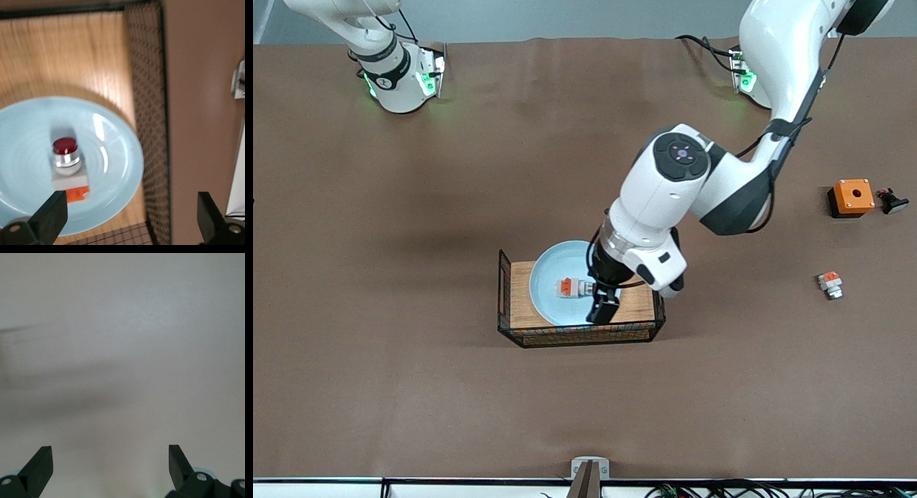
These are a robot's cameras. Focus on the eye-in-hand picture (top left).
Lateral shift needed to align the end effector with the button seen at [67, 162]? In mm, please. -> left by 70
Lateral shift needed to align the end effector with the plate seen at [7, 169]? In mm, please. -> left by 140
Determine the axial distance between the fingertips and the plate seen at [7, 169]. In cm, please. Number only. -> 7.4
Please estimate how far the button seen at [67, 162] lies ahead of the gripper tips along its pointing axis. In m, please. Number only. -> 0.063
